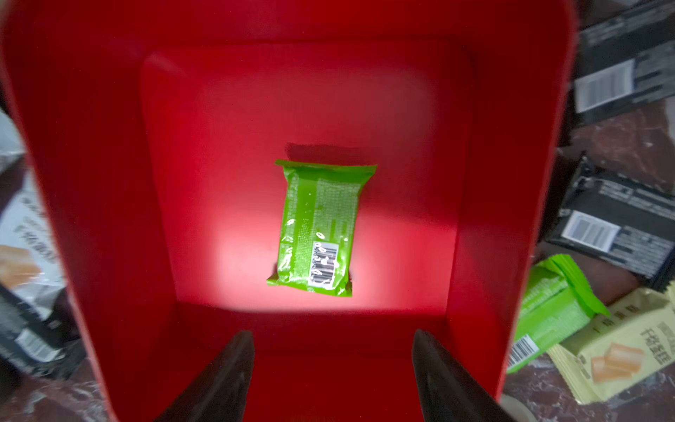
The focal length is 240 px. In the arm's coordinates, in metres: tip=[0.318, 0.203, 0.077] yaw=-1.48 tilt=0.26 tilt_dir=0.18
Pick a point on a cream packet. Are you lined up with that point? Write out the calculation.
Cream packet: pixel (598, 377)
Going straight down, the gripper lands at: (334, 282)
Error right in the image ≈ 0.173 m
Error up in the image ≈ -0.064 m
Image right, in the arm's axes = (cos(yaw), sin(yaw)) = (cos(-1.48), sin(-1.48)) = (0.091, -0.996)
Image up, in the arm's axes = (-sin(yaw), cos(yaw)) = (0.996, 0.091)
Move = error right · image right + error up · image up = 0.173 · (0.091, -0.996) + (-0.064) · (0.996, 0.091) = (-0.048, -0.178) m
New position = tip + move = (0.318, 0.203) + (-0.048, -0.178) = (0.270, 0.025) m
Distance to move = √((-0.048)² + (-0.178)²) = 0.184 m
Lined up (within 0.02 m)? 0.184 ≥ 0.02, so no
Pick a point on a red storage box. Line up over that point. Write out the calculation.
Red storage box: pixel (162, 97)
Going straight down, the gripper lands at: (334, 282)
Error right in the image ≈ -0.098 m
Error up in the image ≈ 0.097 m
Image right, in the arm's axes = (cos(yaw), sin(yaw)) = (cos(-1.48), sin(-1.48)) = (0.091, -0.996)
Image up, in the arm's axes = (-sin(yaw), cos(yaw)) = (0.996, 0.091)
Move = error right · image right + error up · image up = -0.098 · (0.091, -0.996) + 0.097 · (0.996, 0.091) = (0.088, 0.106) m
New position = tip + move = (0.318, 0.203) + (0.088, 0.106) = (0.406, 0.309) m
Distance to move = √(0.088² + 0.106²) = 0.138 m
Lined up before moving (within 0.02 m)? 0.138 ≥ 0.02, so no
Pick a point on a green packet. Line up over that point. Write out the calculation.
Green packet: pixel (324, 188)
Going straight down, the gripper lands at: (334, 282)
Error right in the image ≈ -0.006 m
Error up in the image ≈ 0.052 m
Image right, in the arm's axes = (cos(yaw), sin(yaw)) = (cos(-1.48), sin(-1.48)) = (0.091, -0.996)
Image up, in the arm's axes = (-sin(yaw), cos(yaw)) = (0.996, 0.091)
Move = error right · image right + error up · image up = -0.006 · (0.091, -0.996) + 0.052 · (0.996, 0.091) = (0.051, 0.011) m
New position = tip + move = (0.318, 0.203) + (0.051, 0.011) = (0.369, 0.214) m
Distance to move = √(0.051² + 0.011²) = 0.052 m
Lined up before moving (within 0.02 m)? 0.052 ≥ 0.02, so no
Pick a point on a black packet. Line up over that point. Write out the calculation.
Black packet: pixel (612, 207)
Going straight down, the gripper lands at: (334, 282)
Error right in the image ≈ 0.150 m
Error up in the image ≈ 0.044 m
Image right, in the arm's axes = (cos(yaw), sin(yaw)) = (cos(-1.48), sin(-1.48)) = (0.091, -0.996)
Image up, in the arm's axes = (-sin(yaw), cos(yaw)) = (0.996, 0.091)
Move = error right · image right + error up · image up = 0.150 · (0.091, -0.996) + 0.044 · (0.996, 0.091) = (0.057, -0.145) m
New position = tip + move = (0.318, 0.203) + (0.057, -0.145) = (0.375, 0.058) m
Distance to move = √(0.057² + (-0.145)²) = 0.156 m
Lined up before moving (within 0.02 m)? 0.156 ≥ 0.02, so no
